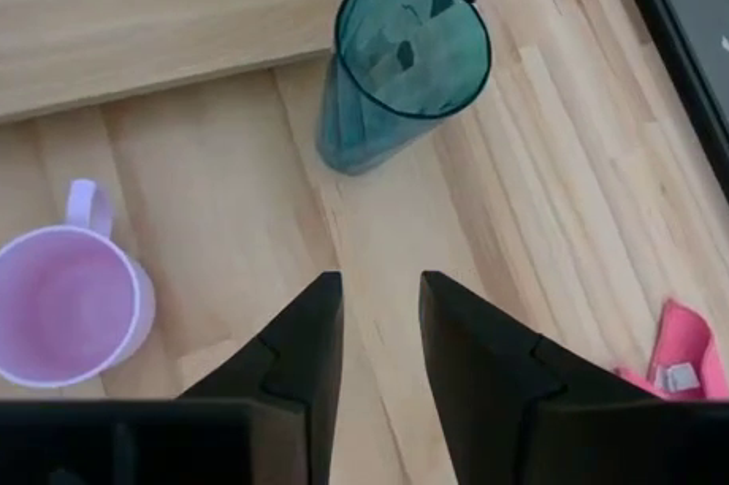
Query: Someone told to hand over the left one of the teal tumbler at (412, 48) and the handle at (87, 206), as seen in this photo, gives the teal tumbler at (412, 48). Was that wrong?
A. yes B. no
Result: A
Query: If the handle at (87, 206) were slid straight up to the top edge of the photo, would it still be in the left half?
A. yes B. no
Result: A
Query: If the robot must leave behind whichever item appears nearer the bottom of the photo, which of the teal tumbler at (412, 48) or the handle at (87, 206) does it take?
A. the teal tumbler B. the handle
Result: A
